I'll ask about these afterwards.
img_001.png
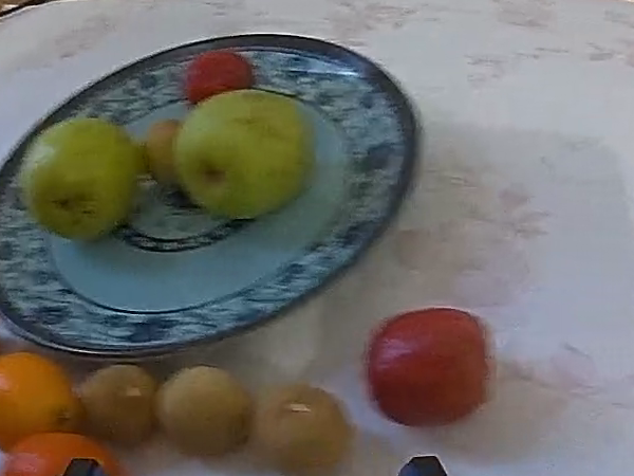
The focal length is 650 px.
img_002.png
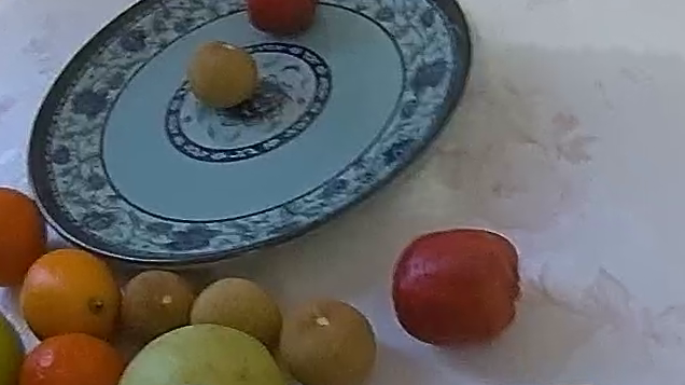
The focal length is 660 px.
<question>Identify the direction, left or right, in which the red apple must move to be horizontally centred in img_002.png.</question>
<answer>left</answer>
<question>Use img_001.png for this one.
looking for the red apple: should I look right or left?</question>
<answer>right</answer>
